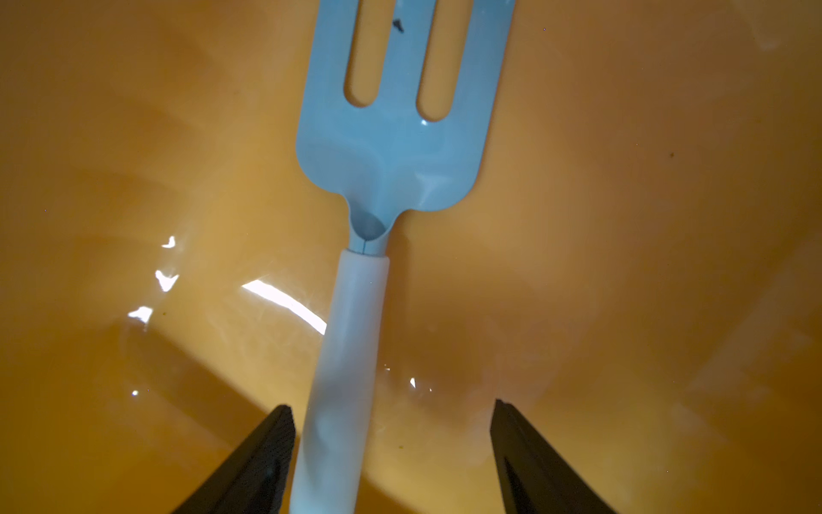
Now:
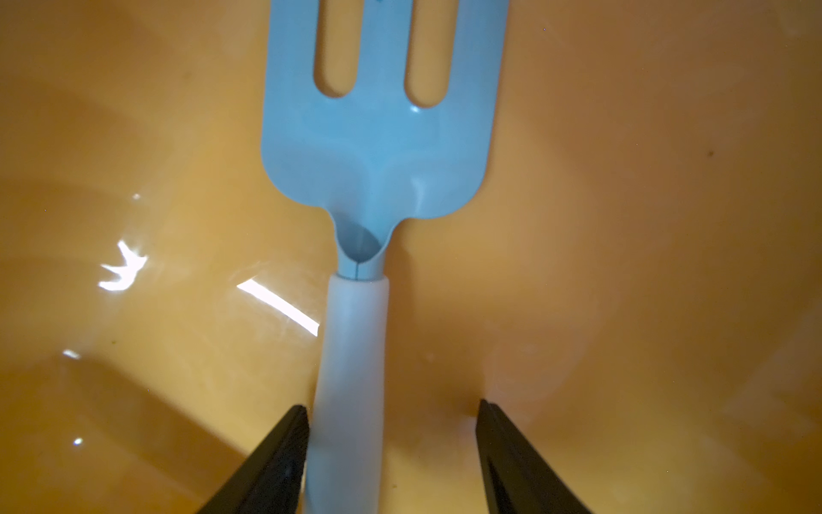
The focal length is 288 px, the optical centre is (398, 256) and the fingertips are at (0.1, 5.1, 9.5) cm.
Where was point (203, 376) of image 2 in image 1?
[237, 344]
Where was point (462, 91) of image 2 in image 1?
[463, 106]
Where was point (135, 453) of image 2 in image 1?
[181, 409]
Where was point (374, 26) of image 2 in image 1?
[396, 52]
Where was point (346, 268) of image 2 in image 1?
[355, 244]
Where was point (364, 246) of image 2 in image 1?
[372, 228]
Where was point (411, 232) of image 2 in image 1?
[411, 222]
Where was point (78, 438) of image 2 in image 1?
[135, 391]
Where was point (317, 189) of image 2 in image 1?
[338, 178]
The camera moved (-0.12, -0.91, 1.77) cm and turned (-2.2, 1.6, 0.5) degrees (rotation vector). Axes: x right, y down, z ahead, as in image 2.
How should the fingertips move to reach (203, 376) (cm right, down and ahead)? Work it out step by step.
Match in image 1: (237, 344)
Lens distortion: small
With the camera's turn undone = (237, 344) rotated by (2.2, -1.6, -0.5) degrees = (229, 335)
Disparity in y = 335 - 376 = -41 px
Pixels from centre = 335 - 256 = 79 px
Depth = (focal length * move down - pixels from centre * move ahead) / disparity = (288 * (-0.91) - 79 * 1.77) / (-41) = (-262.08 - 139.83) / (-41) = -401.91 / (-41) = 9.8 cm
Right of the camera: about -6.7 cm
Down from the camera: about 3.8 cm
Offset = (right, down, depth) - fingertips = (-6.7, 3.8, 9.8) - (0.1, 5.1, 9.5) = (-6.8, -1.3, 0.3) cm
Would closing now pinch that exact spot? no
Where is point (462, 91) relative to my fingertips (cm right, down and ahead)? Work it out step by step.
Match in image 1: (463, 106)
Lens distortion: small
With the camera's turn undone = (463, 106) rotated by (2.2, -1.6, -0.5) degrees = (454, 92)
Disparity in x = 454 - 462 = -8 px, too small to triangulate
Depth by eye: about 8.3 cm
Right of the camera: about 1.8 cm
Down from the camera: about -4.4 cm
Offset = (right, down, depth) - fingertips = (1.8, -4.4, 8.3) - (0.1, 5.1, 9.5) = (1.7, -9.5, -1.2) cm
Would closing now pinch that exact spot? no
